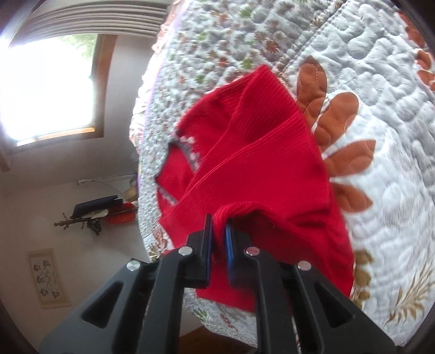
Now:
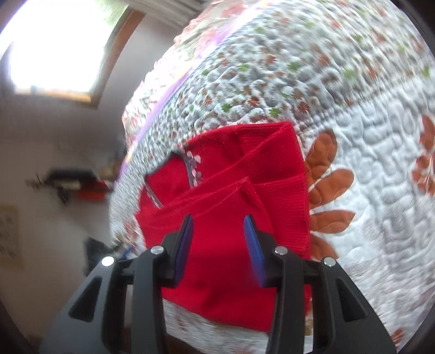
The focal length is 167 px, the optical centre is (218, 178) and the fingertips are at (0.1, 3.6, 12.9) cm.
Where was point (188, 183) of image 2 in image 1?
[190, 168]
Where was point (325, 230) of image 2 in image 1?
[346, 172]
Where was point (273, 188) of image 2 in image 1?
[271, 139]
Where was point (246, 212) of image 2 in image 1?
[252, 176]
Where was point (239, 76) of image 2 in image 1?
[201, 46]
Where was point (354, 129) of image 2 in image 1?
[334, 47]
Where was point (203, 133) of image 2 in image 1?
[187, 112]
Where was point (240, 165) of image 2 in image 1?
[231, 129]
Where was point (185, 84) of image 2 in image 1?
[160, 75]
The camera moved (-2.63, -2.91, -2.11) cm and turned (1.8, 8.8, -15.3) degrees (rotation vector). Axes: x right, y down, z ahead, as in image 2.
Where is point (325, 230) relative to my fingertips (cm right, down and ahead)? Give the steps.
Same point in image 1: (346, 172)
Lens distortion: too large to triangulate
Depth by eye ≈ 13.7 cm
Right of the camera ≈ 10.7 cm
Down from the camera ≈ 5.2 cm
From the fingertips = (right, down, depth) − fingertips = (10.7, 5.2, 13.7) − (0.1, 3.6, 12.9) = (10.6, 1.6, 0.8) cm
Between the fingers? no
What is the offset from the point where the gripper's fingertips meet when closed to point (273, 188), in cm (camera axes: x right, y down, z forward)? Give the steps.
Same point in image 1: (271, 139)
Lens distortion: small
Corrected for the turn = (271, 139) rotated by (-1.8, -8.8, 15.3) degrees = (251, 157)
Shift in y = 157 − 188 = -31 px
Pixels from centre = 157 − 178 = -21 px
Depth = (focal length × move down − pixels from centre × move ahead) / shift = (167 × (-2.91) − (-21) × (-2.11)) / (-31) = (-485.97 − 44.31) / (-31) = -530.28 / (-31) = 17.1 cm
Right of the camera ≈ 5.8 cm
Down from the camera ≈ 1.0 cm
From the fingertips = (right, down, depth) − fingertips = (5.8, 1.0, 17.1) − (0.1, 3.6, 12.9) = (5.7, -2.6, 4.2) cm
Between the fingers? no
